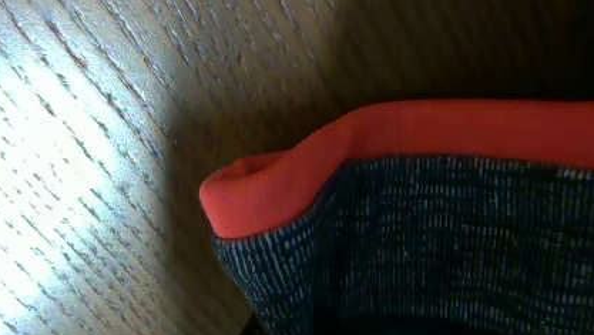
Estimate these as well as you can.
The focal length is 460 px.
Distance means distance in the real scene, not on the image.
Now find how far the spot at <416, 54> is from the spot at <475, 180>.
2.7 centimetres

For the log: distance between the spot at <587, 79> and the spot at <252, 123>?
7.0 centimetres

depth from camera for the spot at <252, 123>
8.8 centimetres

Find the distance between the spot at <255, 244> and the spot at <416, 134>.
3.7 centimetres

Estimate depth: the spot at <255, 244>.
7.9 centimetres

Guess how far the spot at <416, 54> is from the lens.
8.9 centimetres

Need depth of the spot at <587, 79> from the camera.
9.6 centimetres

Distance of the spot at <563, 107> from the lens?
8.4 centimetres

